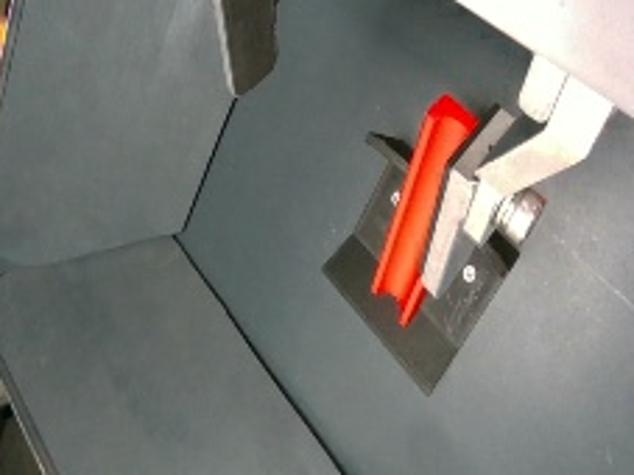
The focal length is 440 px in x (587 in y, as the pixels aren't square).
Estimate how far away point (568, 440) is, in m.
0.332
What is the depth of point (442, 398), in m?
0.378
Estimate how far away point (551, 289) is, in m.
0.331
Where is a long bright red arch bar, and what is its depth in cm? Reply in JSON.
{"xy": [448, 124], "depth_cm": 26.2}
